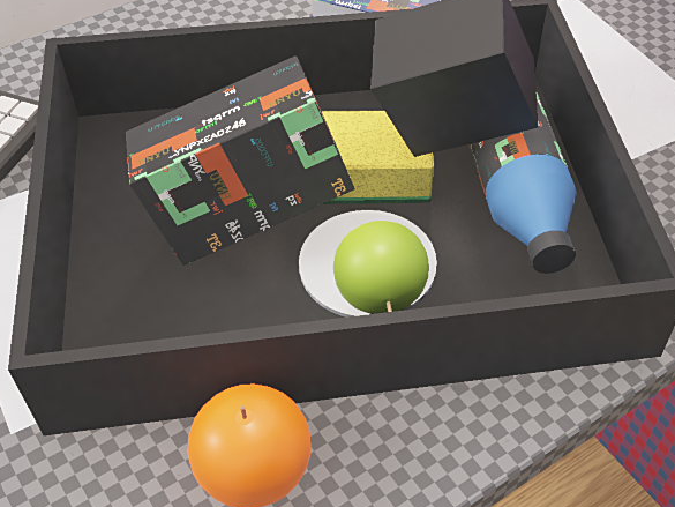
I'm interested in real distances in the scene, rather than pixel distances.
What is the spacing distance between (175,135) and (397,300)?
17.9cm

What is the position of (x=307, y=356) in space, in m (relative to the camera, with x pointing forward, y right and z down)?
(0.551, -0.018, 0.061)

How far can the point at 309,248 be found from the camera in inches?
26.13

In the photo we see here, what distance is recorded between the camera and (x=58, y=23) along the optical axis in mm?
1021

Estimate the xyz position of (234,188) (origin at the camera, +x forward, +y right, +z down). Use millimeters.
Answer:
(604, -67, -42)

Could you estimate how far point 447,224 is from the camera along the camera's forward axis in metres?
0.681

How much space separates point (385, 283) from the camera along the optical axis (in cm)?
58.1

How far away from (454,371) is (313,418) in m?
0.094

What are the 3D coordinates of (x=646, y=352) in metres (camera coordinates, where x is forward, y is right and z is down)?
(0.600, 0.203, 0.065)

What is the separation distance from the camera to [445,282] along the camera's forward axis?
0.647 metres

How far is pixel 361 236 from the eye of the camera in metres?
0.590

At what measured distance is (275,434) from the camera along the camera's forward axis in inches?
20.02

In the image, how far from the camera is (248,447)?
503 mm

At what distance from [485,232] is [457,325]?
146 mm

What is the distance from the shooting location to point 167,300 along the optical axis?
0.641m

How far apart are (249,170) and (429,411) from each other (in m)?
0.192
